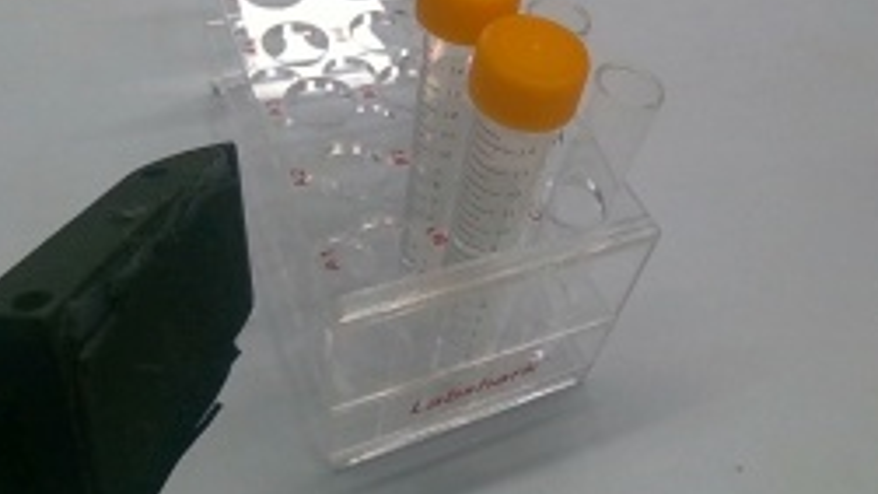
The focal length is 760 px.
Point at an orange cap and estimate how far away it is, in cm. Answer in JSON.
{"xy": [529, 64], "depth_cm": 13.2}
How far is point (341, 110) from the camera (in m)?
0.19
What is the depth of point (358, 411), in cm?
18.2
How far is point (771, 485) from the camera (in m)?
0.21
